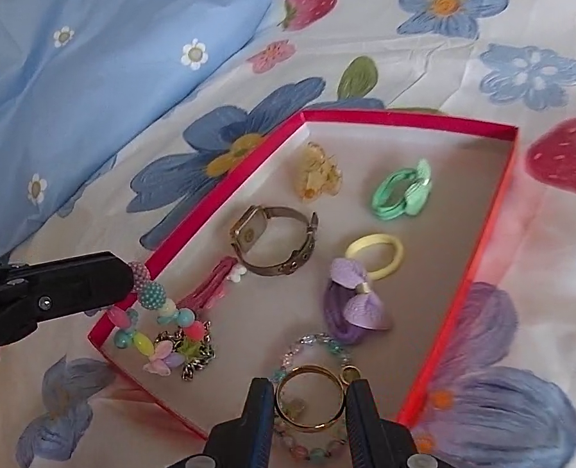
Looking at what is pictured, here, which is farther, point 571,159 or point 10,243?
point 10,243

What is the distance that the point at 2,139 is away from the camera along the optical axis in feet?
1.792

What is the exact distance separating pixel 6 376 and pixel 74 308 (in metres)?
0.288

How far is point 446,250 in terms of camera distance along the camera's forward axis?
229 mm

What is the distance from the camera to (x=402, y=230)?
10.04 inches

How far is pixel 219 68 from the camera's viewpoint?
606mm

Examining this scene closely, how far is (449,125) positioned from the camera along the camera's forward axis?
296 millimetres

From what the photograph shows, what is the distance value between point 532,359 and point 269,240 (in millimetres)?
196

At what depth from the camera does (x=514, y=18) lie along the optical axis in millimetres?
353

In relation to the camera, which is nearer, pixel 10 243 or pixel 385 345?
pixel 385 345

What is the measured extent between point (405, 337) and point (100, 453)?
0.574 feet

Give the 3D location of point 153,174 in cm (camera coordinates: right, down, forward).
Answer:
(-16.0, -7.5, 45.3)

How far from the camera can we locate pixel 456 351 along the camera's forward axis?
7.02 inches

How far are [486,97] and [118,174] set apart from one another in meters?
0.454

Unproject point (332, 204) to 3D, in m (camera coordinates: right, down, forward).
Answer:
(0.034, -0.022, 0.300)

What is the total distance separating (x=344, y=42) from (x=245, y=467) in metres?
0.521

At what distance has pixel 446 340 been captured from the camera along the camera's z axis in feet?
0.583

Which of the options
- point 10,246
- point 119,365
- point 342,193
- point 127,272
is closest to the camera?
point 127,272

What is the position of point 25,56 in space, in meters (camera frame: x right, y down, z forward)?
(-0.470, -0.339, 0.545)

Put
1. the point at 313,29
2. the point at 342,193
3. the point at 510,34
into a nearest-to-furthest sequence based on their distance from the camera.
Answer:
the point at 342,193, the point at 510,34, the point at 313,29

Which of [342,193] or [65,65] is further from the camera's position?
[65,65]

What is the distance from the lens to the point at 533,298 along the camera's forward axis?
0.181 m

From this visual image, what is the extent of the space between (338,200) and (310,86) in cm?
22.5
